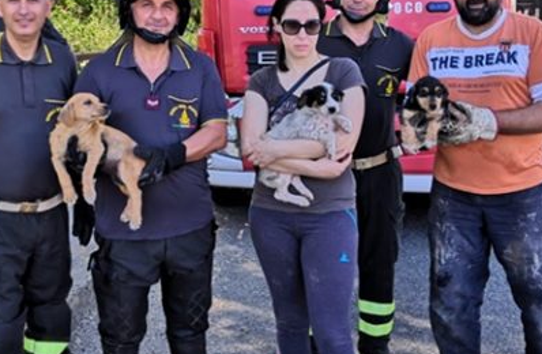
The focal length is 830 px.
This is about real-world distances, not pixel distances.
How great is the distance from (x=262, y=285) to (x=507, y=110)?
2516 millimetres

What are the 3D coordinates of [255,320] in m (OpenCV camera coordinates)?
(-0.09, 0.81, 4.73)

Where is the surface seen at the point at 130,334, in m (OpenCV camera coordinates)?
(-0.53, 0.59, 3.10)

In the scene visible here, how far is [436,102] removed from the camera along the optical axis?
3.08 m

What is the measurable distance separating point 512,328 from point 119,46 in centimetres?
280

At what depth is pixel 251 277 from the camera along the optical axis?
217 inches

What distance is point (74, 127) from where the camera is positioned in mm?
2784

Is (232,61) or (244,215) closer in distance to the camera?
(232,61)

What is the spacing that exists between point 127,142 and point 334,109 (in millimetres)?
730

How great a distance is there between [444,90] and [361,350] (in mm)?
1391

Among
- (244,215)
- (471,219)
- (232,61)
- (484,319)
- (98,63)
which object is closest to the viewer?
(98,63)

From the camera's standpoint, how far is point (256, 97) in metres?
3.03

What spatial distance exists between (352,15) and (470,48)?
1.68 feet

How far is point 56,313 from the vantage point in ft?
10.8

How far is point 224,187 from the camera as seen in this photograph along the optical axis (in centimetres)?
669

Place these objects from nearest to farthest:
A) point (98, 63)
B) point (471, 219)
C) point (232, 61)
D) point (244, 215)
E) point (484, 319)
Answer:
point (98, 63) → point (471, 219) → point (484, 319) → point (232, 61) → point (244, 215)

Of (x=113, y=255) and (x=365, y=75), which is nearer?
(x=113, y=255)

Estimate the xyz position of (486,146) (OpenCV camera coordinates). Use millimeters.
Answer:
(859, -124, 3357)

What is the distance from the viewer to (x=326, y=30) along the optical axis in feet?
12.0

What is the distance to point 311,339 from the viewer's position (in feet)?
11.5

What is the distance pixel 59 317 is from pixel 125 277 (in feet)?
1.52

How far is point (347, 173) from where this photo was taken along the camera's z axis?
3.11 m

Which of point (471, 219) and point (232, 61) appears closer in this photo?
point (471, 219)
